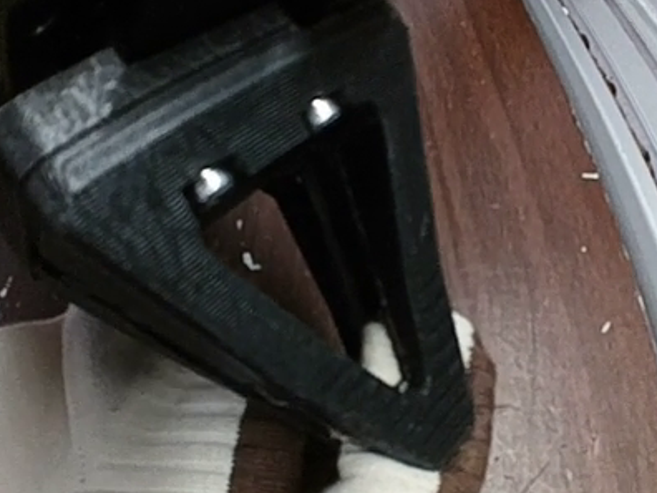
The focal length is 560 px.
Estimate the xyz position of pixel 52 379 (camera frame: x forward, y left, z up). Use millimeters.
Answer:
(124, 69, -32)

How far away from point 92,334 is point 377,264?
75mm

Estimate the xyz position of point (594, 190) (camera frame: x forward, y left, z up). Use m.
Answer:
(0.167, -0.086, 0.019)

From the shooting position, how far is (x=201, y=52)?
69 millimetres

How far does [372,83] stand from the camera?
0.275ft

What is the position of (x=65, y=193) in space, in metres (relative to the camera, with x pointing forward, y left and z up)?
(0.059, 0.030, 0.006)

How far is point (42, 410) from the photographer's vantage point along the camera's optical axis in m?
0.118

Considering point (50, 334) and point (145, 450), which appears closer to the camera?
point (145, 450)

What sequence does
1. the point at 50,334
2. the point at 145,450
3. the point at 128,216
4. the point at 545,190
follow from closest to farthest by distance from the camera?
the point at 128,216, the point at 145,450, the point at 50,334, the point at 545,190

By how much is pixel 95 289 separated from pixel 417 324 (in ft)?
0.168

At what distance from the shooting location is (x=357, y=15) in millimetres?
82

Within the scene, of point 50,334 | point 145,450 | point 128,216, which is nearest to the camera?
point 128,216

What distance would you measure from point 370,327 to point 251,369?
0.108ft

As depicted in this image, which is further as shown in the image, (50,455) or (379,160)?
(50,455)

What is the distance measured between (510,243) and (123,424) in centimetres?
11.2

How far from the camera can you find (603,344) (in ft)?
0.439

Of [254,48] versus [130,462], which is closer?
[254,48]

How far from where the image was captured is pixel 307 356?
7.9cm

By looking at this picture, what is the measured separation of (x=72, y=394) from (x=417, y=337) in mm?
83

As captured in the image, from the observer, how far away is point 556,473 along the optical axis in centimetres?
11.4

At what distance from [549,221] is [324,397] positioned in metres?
0.107

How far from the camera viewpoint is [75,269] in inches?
2.76

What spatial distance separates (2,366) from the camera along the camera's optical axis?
4.94 inches
